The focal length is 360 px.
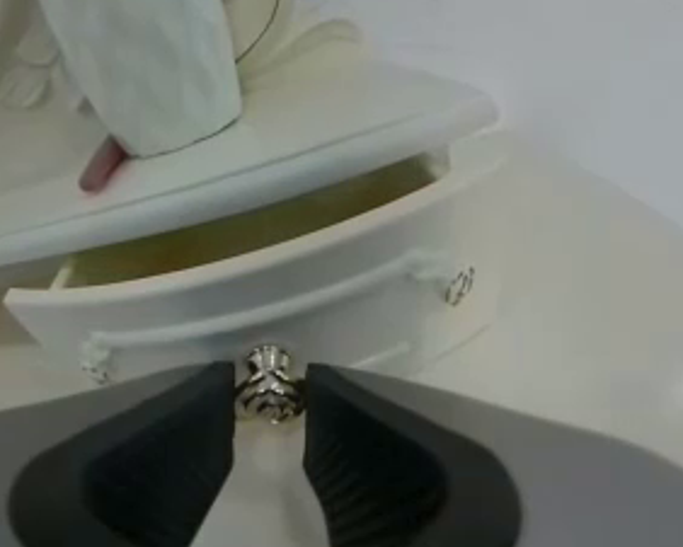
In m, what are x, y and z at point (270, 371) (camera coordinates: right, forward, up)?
(-0.021, 0.114, -0.031)

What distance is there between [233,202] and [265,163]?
0.015 m

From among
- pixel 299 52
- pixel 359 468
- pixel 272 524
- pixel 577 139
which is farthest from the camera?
pixel 577 139

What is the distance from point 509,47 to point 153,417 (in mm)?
290

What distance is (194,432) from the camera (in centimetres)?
8.9

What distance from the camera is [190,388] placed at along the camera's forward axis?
0.092 m

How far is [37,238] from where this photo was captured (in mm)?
99

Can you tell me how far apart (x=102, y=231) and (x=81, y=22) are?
2.98 inches

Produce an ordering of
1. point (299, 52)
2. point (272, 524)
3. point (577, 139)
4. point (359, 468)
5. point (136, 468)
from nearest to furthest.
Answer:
1. point (136, 468)
2. point (359, 468)
3. point (272, 524)
4. point (299, 52)
5. point (577, 139)

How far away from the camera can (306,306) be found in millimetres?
115

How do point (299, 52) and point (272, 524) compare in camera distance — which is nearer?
point (272, 524)

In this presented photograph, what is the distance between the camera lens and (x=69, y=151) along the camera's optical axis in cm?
19.3

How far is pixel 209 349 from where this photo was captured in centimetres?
11.4

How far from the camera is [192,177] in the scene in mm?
103

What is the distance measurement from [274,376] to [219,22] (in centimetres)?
12.9

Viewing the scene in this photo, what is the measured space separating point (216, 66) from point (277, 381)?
0.116m

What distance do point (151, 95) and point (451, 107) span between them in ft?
0.351

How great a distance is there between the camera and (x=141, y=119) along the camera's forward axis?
11.7 centimetres

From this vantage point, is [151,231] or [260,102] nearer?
[151,231]

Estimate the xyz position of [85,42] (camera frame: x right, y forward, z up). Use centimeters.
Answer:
(-8.8, 9.0, 7.8)

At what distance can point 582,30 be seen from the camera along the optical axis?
0.214 meters

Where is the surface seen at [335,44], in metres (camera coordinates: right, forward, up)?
(0.001, 0.194, 0.137)

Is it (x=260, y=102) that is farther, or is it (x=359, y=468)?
(x=260, y=102)
